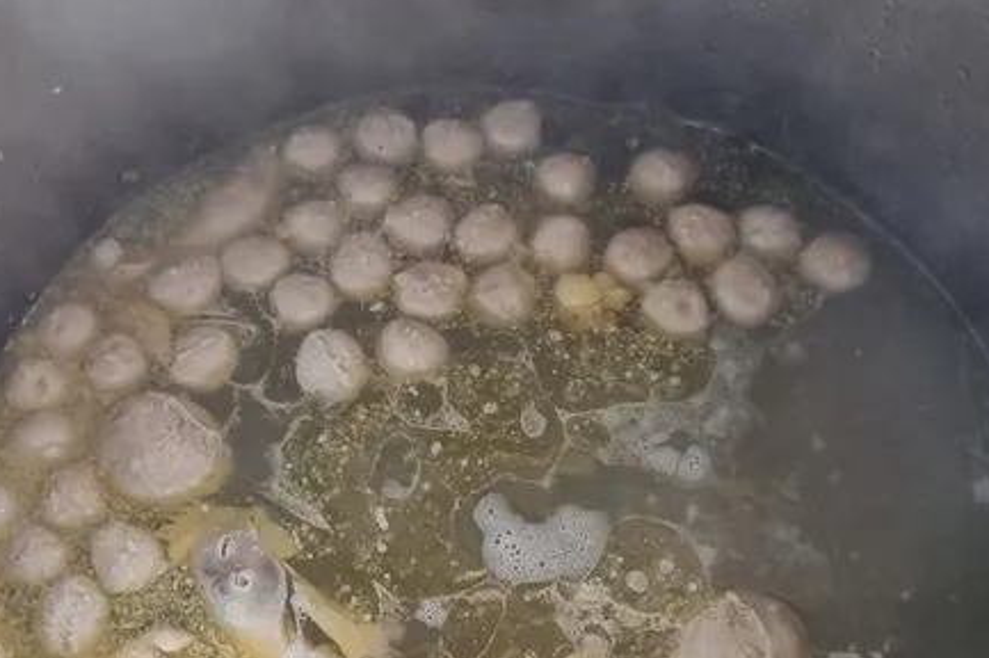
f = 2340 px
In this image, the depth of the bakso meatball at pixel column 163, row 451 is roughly 99.2 centimetres.
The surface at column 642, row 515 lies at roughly 99.6 centimetres from the camera.
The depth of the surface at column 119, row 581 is 96.6 centimetres.
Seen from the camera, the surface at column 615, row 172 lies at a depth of 110.4 centimetres.
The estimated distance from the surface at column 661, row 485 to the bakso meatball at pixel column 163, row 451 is 21.4 centimetres.
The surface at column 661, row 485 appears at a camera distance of 100.4 centimetres.
